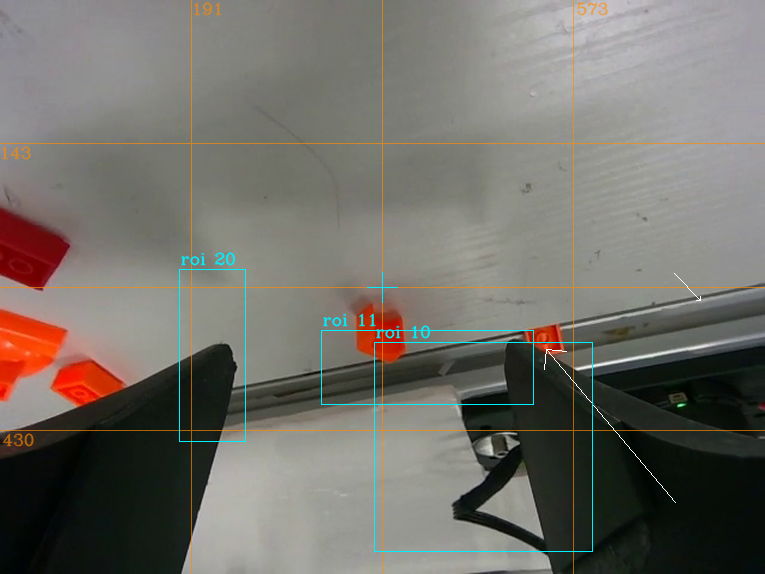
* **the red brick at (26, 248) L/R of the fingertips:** Left
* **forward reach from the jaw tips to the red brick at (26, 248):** 0.015m
